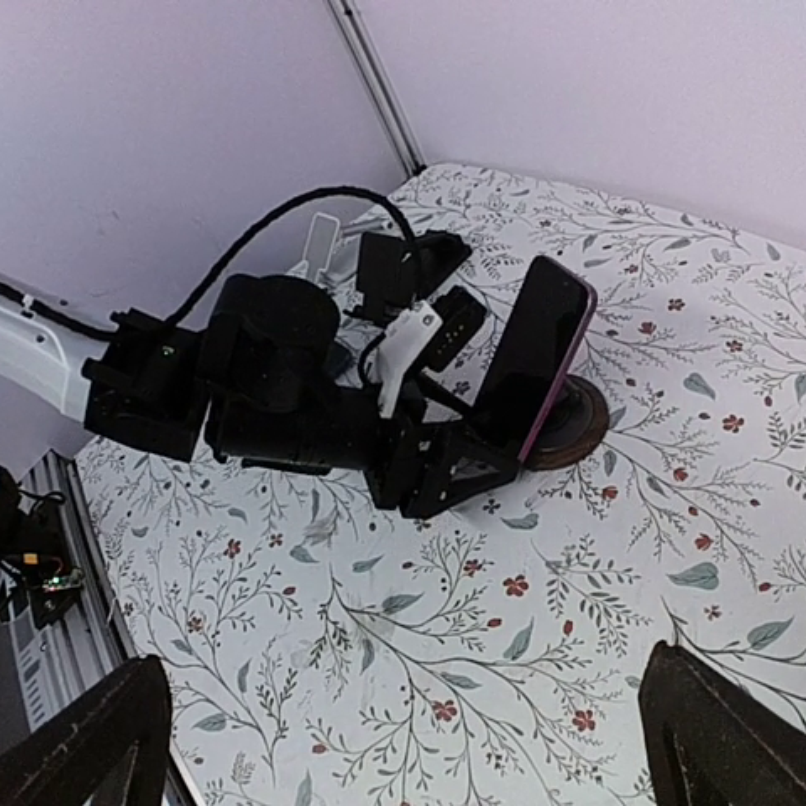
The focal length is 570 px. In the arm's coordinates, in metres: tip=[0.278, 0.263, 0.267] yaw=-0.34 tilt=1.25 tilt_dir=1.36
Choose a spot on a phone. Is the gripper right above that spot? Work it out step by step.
Phone: at (546, 328)
Where the gripper would land: (570, 791)
Error right in the picture ≈ 0.047 m (measured parallel to the ground, though from here the point appears left of the landing spot)
Error up in the picture ≈ 0.272 m
Picture right, in the arm's axes = (cos(yaw), sin(yaw)) = (cos(-0.34), sin(-0.34)) = (0.943, -0.333)
Picture up, in the arm's axes = (-sin(yaw), cos(yaw)) = (0.333, 0.943)
Move = error right × picture right + error up × picture up = 0.047 × (0.943, -0.333) + 0.272 × (0.333, 0.943) = (0.135, 0.241) m
Goal = tip + move = (0.278, 0.263) + (0.135, 0.241) = (0.413, 0.504) m
Distance to move = √(0.135² + 0.241²) = 0.276 m
Lined up (within 0.02 m)? 0.276 ≥ 0.02, so no
